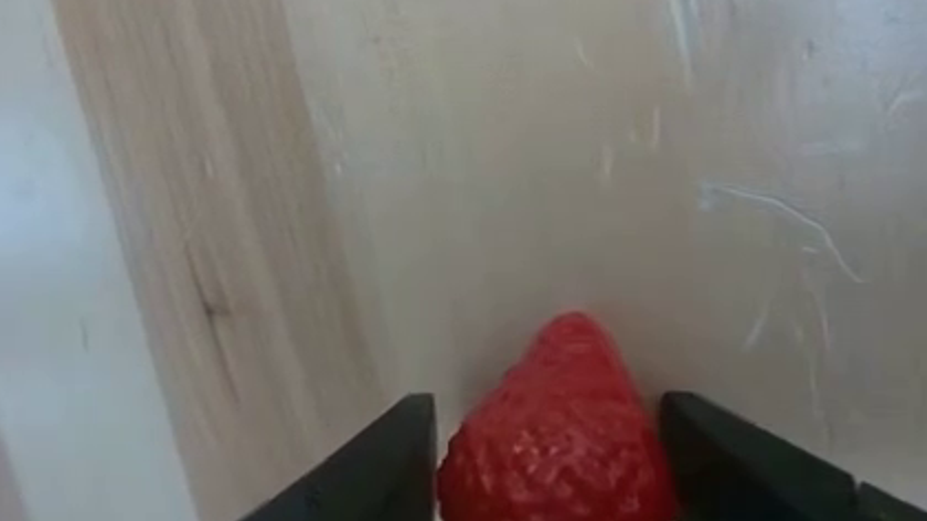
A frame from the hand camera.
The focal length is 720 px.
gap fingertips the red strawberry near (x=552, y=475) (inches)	1
